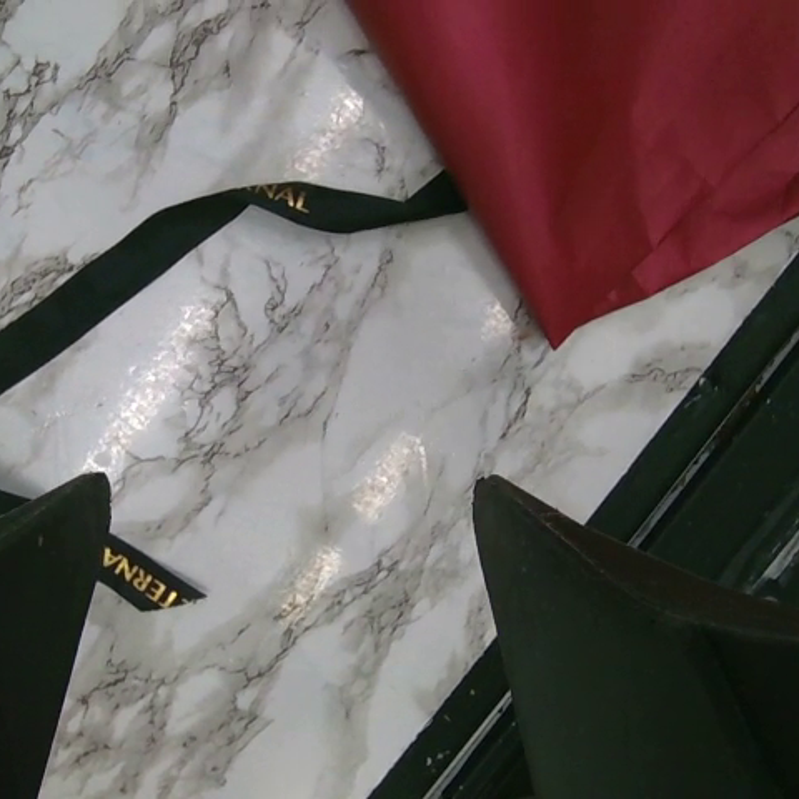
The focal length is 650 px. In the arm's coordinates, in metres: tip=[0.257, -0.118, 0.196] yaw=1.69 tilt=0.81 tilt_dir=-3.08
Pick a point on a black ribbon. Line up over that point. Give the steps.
Black ribbon: pixel (175, 228)
Where the gripper would land: (280, 420)
Error right in the picture ≈ -0.050 m
Error up in the picture ≈ 0.094 m
Picture right, in the arm's axes = (cos(yaw), sin(yaw)) = (cos(1.69), sin(1.69)) = (-0.119, 0.993)
Picture up, in the arm's axes = (-sin(yaw), cos(yaw)) = (-0.993, -0.119)
Move = error right * picture right + error up * picture up = -0.050 * (-0.119, 0.993) + 0.094 * (-0.993, -0.119) = (-0.087, -0.061) m
New position = tip + move = (0.257, -0.118) + (-0.087, -0.061) = (0.170, -0.179) m
Distance to move = sqrt((-0.087)^2 + (-0.061)^2) = 0.106 m
Lined up to begin with (within 0.02 m)? 0.106 >= 0.02, so no
